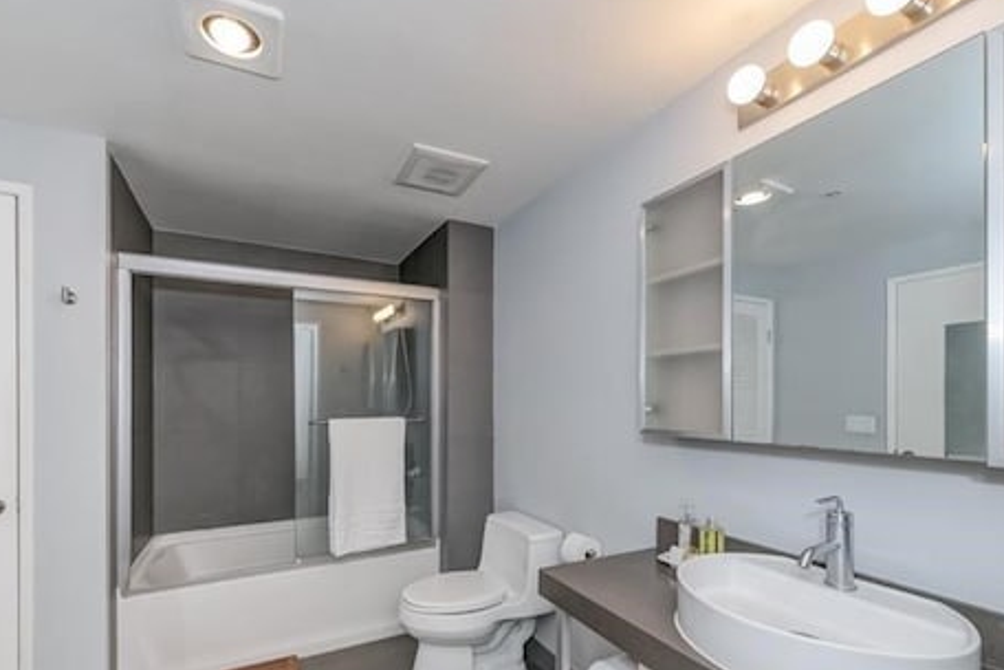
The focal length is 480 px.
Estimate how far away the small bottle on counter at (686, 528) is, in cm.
144.8
